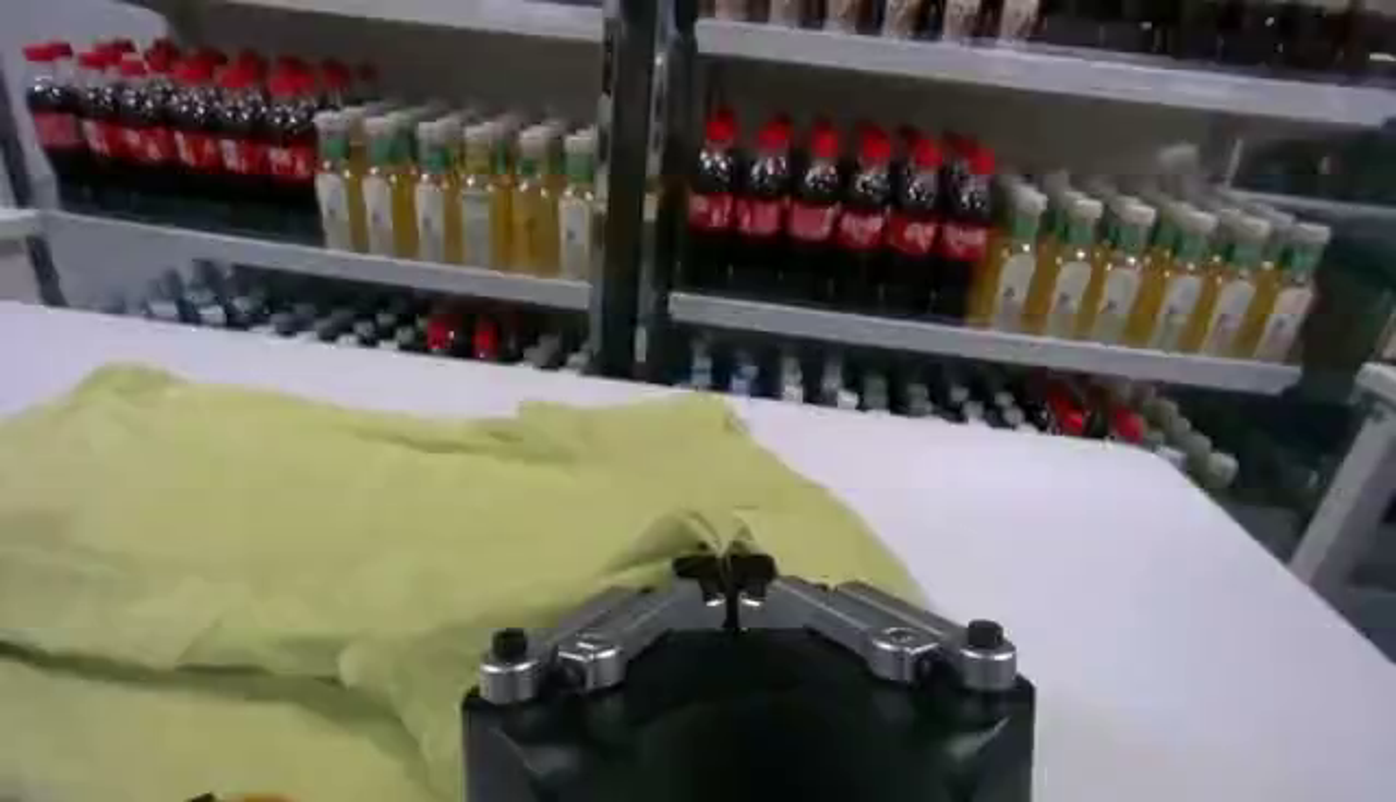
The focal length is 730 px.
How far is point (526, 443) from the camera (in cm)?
45.7
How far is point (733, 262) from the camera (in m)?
1.06
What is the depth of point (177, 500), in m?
0.37
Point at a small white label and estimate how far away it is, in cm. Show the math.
Pixel: (1069, 293)
Edge pixels: (1055, 336), (1078, 261)
Size in the image = √((1078 − 1055)² + (336 − 261)²) = 78 px
True size ≈ 10.7 cm
Depth = focal length × true size / size in the image = 730 × 10.7 / 78 = 100.1 cm
